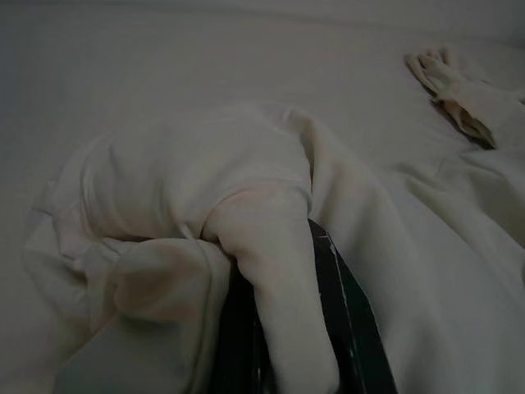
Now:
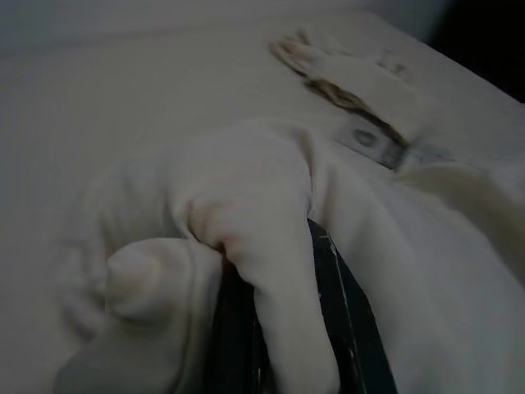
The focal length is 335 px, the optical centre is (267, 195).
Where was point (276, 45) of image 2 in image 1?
[412, 58]
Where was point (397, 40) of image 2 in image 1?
out of view
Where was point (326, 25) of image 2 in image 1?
[465, 50]
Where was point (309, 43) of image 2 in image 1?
[448, 64]
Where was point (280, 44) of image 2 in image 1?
[418, 58]
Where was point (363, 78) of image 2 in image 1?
[498, 111]
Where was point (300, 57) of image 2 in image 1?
[435, 75]
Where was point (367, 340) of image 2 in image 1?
on the gripper
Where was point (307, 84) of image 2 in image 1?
[434, 102]
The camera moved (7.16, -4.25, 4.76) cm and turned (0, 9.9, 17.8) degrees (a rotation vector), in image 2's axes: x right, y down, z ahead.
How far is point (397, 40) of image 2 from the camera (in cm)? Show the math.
In image 1: out of view, so can't triangulate
Depth ≈ 98.8 cm
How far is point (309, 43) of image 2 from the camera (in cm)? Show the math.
In image 1: (448, 64)
Lens distortion: small
Corrected for the turn = (448, 64) rotated by (0, -9.9, -17.8) degrees = (336, 35)
Disparity in x = 336 - 309 = 27 px
Pixels from centre = 336 - 267 = 69 px
Depth = (focal length × move right - pixels from centre × move ahead) / disparity = (335 × 7.16 - 69 × 4.76) / 27 = (2398.6 - 328.44) / 27 = 2070.16 / 27 = 76.7 cm
